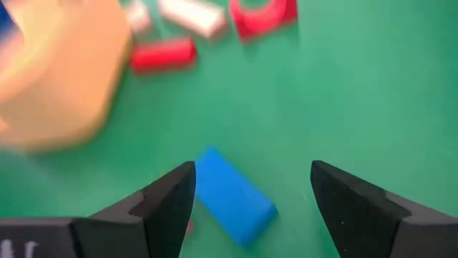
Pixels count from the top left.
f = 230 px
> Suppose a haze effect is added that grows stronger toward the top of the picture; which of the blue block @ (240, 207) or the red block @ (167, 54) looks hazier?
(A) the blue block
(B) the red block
B
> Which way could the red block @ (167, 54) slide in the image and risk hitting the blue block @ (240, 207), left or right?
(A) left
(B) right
B
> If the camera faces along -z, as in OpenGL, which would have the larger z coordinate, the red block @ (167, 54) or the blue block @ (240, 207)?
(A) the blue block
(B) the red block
A
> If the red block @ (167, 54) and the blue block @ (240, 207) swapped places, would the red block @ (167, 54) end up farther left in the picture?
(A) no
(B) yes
A
